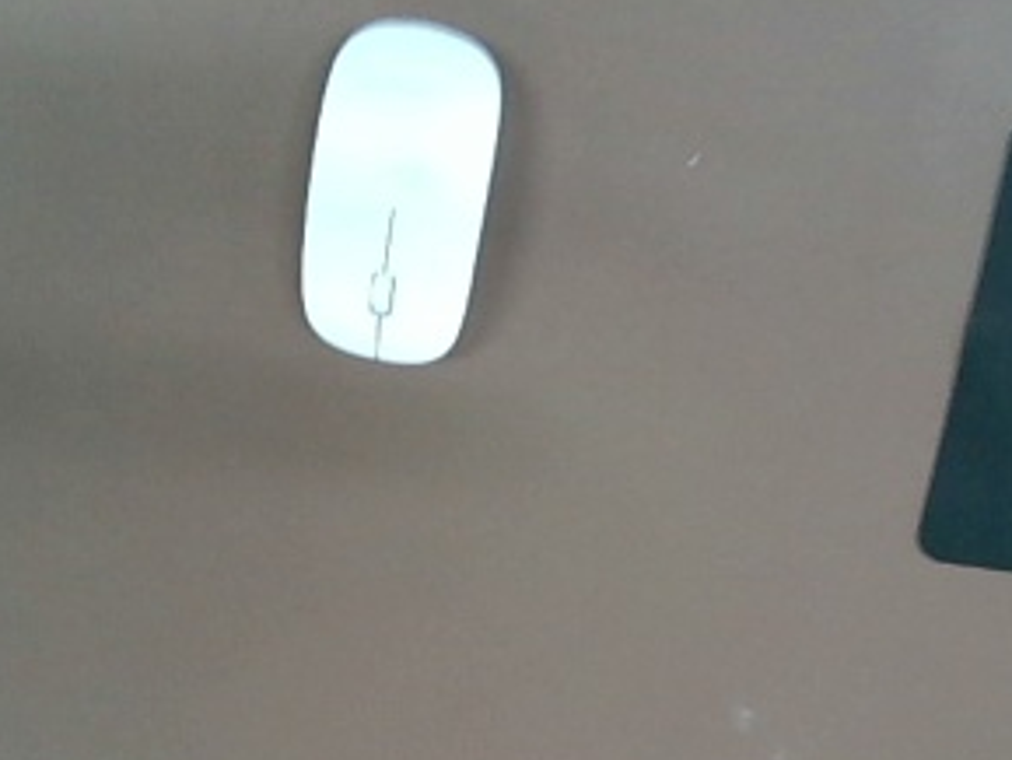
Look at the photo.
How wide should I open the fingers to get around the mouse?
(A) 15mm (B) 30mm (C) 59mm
C

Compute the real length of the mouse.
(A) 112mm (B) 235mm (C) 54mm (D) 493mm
A

